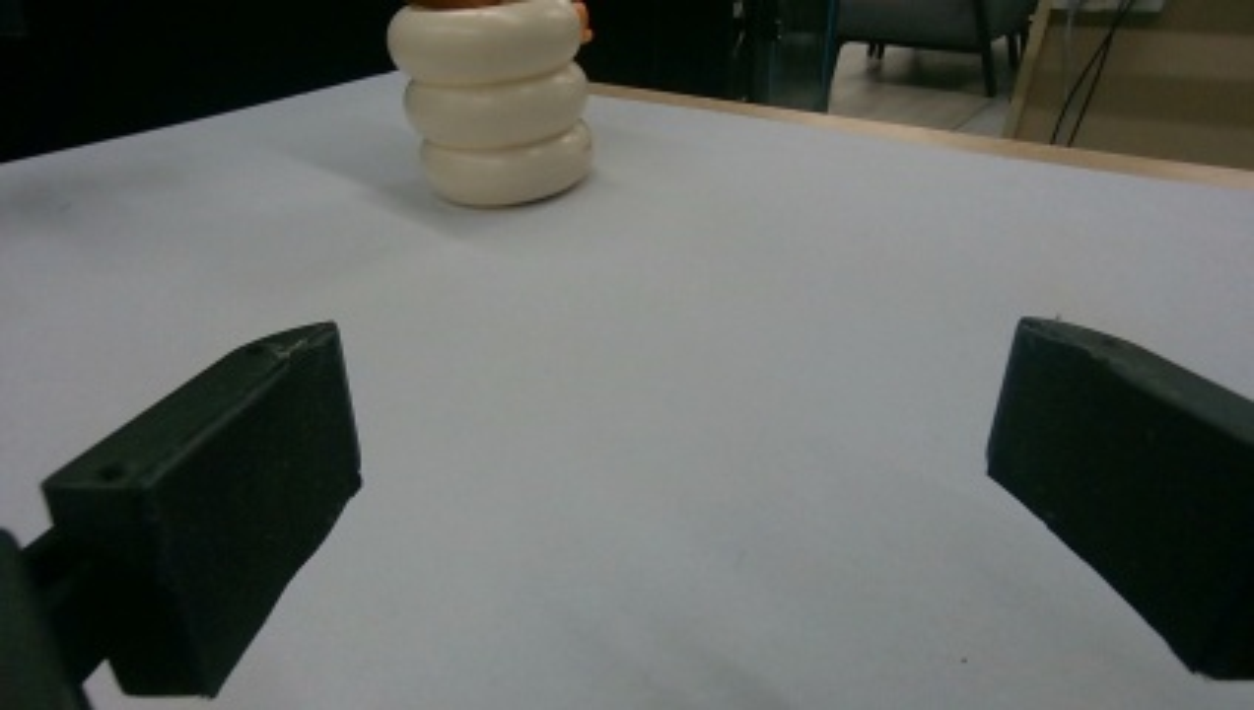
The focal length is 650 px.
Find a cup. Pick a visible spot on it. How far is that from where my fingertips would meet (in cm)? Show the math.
Where the fingertips would meet: pixel (676, 392), depth: about 11.2 cm
Cup: pixel (492, 102), depth: about 32.6 cm
Forward = object depth - fingertip depth = 32.6 - 11.2 = 21.4 cm
Right of the fingertips: about -7.7 cm
Down from the fingertips: about -13.5 cm
Total distance = sqrt(forward^2 + right^2 + down^2) = sqrt(21.4^2 + (-7.7)^2 + (-13.5)^2) = 26.4 cm
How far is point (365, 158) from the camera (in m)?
0.452
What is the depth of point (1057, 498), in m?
0.081
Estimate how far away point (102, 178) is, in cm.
44.5
